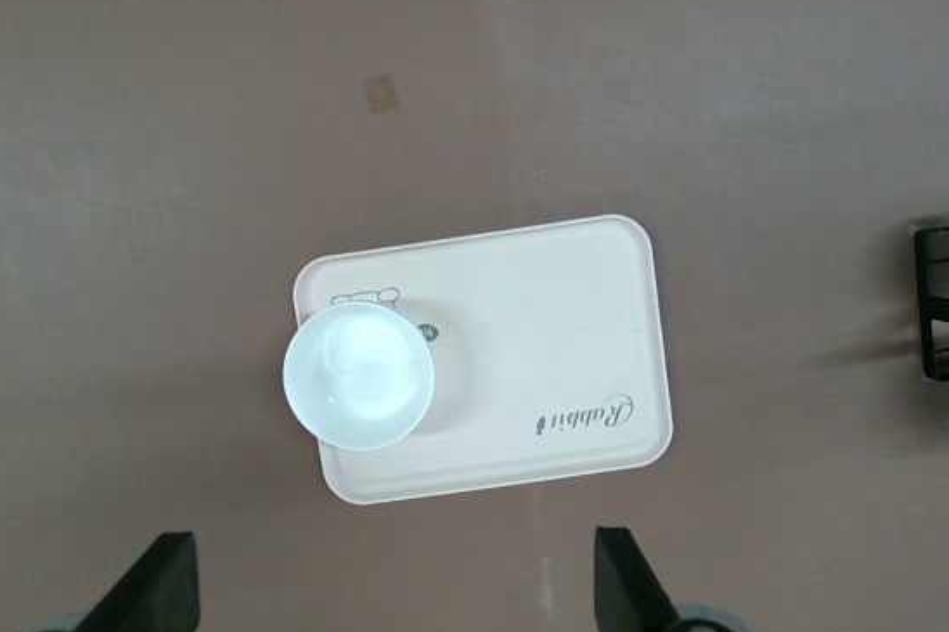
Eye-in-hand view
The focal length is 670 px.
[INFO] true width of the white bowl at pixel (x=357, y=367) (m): 0.118
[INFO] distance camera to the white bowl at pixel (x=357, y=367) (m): 0.566
